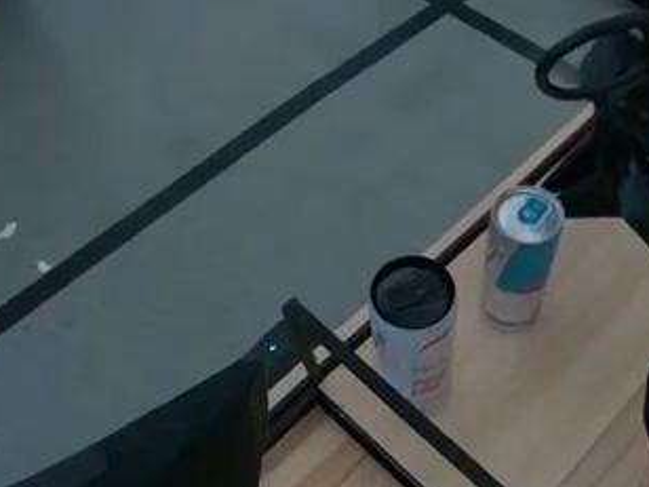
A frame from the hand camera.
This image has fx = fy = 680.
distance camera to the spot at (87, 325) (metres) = 1.7
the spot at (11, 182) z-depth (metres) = 2.0
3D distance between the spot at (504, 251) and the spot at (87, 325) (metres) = 1.4
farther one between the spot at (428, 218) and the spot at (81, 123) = spot at (81, 123)
